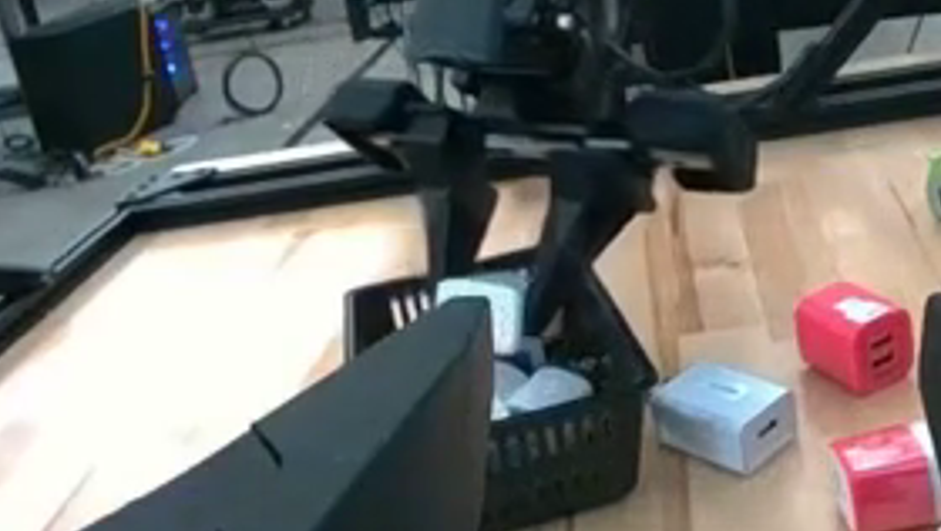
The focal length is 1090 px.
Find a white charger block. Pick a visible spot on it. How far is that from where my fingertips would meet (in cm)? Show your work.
Where the fingertips would meet: at (715, 335), depth ~ 11.0 cm
White charger block: at (727, 418), depth ~ 41.6 cm
Ahead = object depth - fingertip depth = 41.6 - 11.0 = 30.6 cm
Right of the fingertips ~ 3.3 cm
Down from the fingertips ~ 8.5 cm
Total distance = sqrt(ahead**2 + right**2 + down**2) = sqrt(30.6**2 + 3.3**2 + 8.5**2) = 31.9 cm
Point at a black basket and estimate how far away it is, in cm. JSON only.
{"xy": [562, 455], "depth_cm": 39.2}
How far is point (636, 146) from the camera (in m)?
0.443
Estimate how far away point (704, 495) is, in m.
0.409
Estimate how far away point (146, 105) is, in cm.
375.9
